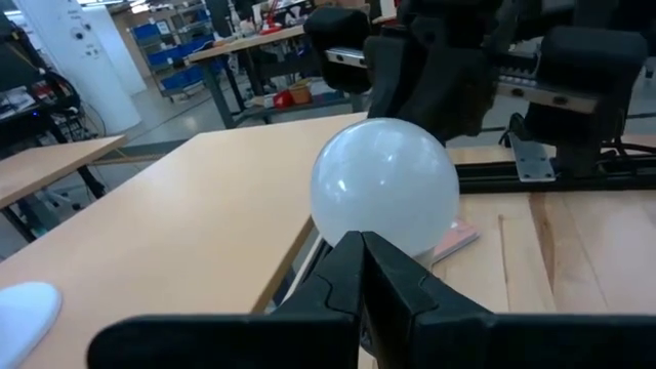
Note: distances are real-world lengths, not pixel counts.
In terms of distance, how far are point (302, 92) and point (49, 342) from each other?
7.854ft

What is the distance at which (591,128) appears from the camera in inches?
6.83

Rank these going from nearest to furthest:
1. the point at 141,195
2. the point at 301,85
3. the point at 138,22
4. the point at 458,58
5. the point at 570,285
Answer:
the point at 458,58 → the point at 570,285 → the point at 141,195 → the point at 301,85 → the point at 138,22

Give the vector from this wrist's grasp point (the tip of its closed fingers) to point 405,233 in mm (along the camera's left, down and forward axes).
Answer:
(-17, -2, 11)

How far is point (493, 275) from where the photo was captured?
40.8 cm

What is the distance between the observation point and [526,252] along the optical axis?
0.425 meters

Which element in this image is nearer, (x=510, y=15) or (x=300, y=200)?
(x=510, y=15)

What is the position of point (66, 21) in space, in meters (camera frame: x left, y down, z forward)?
(2.797, -1.758, 3.469)

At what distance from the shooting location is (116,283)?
577 mm

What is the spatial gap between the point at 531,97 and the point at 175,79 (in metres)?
5.581

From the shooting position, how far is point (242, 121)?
9.669 ft

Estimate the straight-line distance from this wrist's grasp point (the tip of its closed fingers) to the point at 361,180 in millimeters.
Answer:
25

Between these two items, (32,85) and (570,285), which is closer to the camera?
(570,285)

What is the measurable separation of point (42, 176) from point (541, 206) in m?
1.404

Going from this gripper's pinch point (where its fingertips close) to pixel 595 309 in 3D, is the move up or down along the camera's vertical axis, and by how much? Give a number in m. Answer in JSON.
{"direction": "down", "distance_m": 0.108}

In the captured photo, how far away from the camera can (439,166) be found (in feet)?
0.411

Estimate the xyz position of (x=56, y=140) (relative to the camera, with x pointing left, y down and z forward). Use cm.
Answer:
(178.7, -30.3, 214.1)

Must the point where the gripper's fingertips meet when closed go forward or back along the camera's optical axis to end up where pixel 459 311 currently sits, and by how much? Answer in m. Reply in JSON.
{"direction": "back", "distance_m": 0.052}

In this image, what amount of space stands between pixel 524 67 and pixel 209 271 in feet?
1.705

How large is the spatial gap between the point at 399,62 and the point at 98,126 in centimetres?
459.8

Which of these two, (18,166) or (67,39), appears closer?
(18,166)

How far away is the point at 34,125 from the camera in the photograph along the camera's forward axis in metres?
1.920

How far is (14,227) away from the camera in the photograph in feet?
5.855

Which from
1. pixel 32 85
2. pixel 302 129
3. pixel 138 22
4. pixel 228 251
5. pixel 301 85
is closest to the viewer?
pixel 228 251

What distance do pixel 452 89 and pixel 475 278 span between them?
1.015 feet

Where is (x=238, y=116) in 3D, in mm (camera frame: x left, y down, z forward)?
(824, -633, 2952)

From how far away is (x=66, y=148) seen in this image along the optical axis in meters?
1.405
